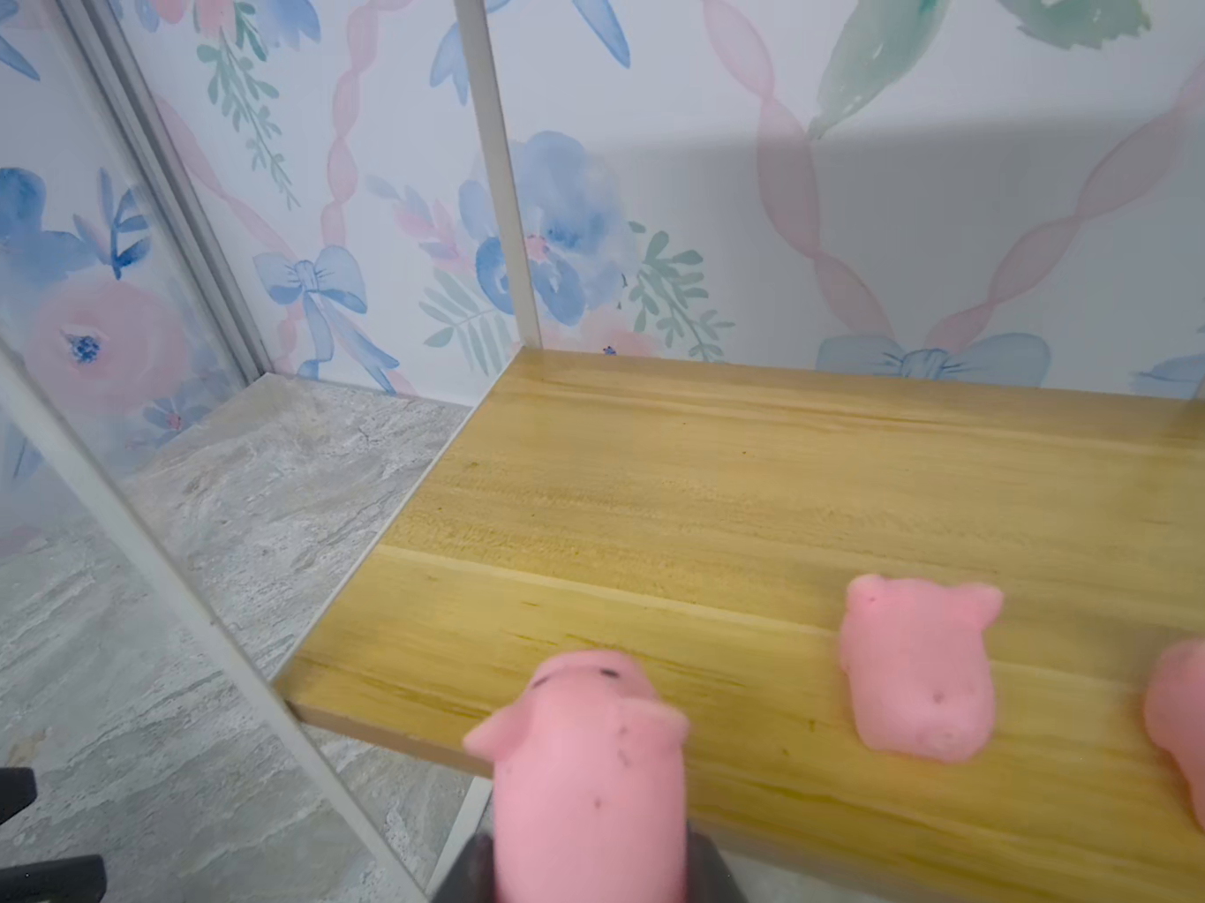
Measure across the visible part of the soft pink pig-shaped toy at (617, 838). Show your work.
Physical span ≈ 2.7 cm
Edges: (496, 863), (686, 824)
Apparent span = √((686 − 496)² + (863 − 824)²) = 194 px
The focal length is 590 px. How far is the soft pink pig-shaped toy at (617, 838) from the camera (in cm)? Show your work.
Depth = focal length × physical span ÷ apparent span = 590 × 2.7 ÷ 194 = 8.2 cm
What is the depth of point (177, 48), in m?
0.507
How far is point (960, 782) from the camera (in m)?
0.136
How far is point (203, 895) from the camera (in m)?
0.291
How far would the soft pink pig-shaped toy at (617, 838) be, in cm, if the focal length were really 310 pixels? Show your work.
Depth = focal length × physical span ÷ apparent span = 310 × 2.7 ÷ 194 = 4.3 cm
